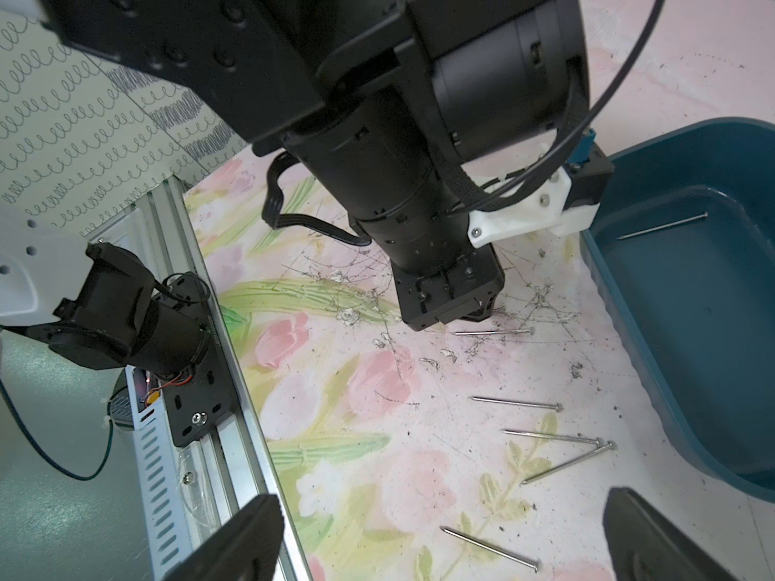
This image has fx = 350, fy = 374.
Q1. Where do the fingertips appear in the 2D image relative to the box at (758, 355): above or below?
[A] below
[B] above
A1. A

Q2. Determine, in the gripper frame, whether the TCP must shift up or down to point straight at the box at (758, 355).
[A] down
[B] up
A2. A

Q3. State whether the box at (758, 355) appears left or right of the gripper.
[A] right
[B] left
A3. A

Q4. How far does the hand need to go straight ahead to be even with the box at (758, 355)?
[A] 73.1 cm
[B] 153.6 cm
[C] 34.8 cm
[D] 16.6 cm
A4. D

